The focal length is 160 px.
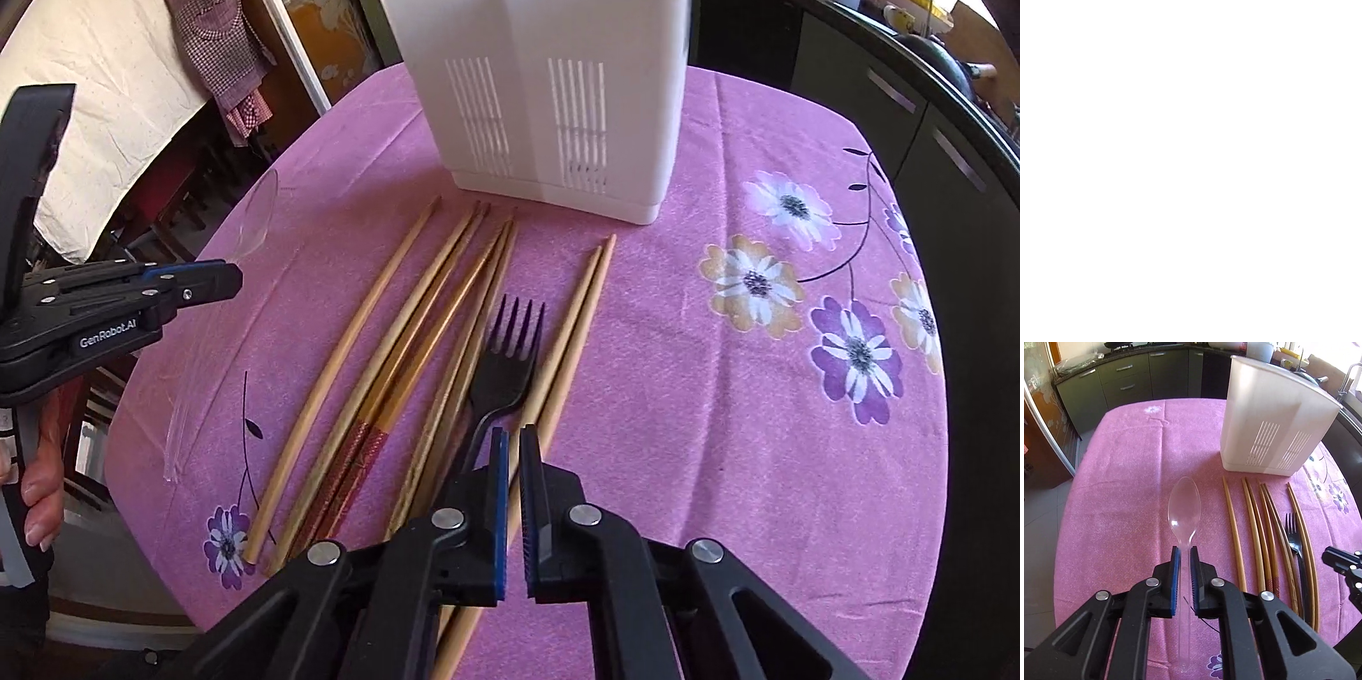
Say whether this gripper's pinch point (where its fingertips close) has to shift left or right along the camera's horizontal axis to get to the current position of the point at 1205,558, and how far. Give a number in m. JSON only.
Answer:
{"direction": "right", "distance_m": 0.022}

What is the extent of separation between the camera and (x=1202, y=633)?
13.4 cm

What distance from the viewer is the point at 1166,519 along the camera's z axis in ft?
0.63

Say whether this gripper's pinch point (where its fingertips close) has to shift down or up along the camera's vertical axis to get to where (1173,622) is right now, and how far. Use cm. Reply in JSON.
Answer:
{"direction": "down", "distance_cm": 8.1}

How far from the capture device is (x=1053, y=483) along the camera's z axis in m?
0.99

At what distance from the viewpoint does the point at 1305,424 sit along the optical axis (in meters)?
0.14

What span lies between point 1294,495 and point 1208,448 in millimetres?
161

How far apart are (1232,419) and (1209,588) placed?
16.7 centimetres

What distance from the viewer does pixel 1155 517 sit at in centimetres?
19.1

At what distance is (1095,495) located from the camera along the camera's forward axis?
0.20 meters

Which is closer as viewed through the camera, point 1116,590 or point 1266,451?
point 1116,590

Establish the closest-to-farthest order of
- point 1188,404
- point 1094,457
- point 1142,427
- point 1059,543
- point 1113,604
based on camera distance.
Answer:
point 1113,604 → point 1059,543 → point 1094,457 → point 1142,427 → point 1188,404

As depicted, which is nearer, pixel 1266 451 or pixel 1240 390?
pixel 1240 390

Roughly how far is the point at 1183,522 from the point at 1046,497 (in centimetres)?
156.1

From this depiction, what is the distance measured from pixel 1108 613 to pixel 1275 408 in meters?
0.21

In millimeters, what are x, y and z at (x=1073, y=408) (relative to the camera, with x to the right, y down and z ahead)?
(-1098, -980, 942)

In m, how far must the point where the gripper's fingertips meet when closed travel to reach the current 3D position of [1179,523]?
0.03

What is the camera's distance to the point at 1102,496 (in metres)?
0.20

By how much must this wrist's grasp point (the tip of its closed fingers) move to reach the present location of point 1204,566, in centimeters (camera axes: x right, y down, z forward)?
(1.5, -0.2, -3.6)

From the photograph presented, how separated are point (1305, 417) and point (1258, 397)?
0.07m

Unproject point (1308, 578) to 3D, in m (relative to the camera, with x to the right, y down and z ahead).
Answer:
(0.157, 0.089, 0.160)

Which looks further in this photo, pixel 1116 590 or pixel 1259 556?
pixel 1259 556

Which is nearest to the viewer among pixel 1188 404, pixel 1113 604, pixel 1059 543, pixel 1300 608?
pixel 1113 604

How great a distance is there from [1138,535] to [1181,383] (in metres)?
1.78

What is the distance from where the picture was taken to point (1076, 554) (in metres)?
0.16

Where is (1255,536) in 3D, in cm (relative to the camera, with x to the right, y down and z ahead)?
(7.6, 3.0, 18.2)

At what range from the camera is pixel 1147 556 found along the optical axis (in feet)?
0.56
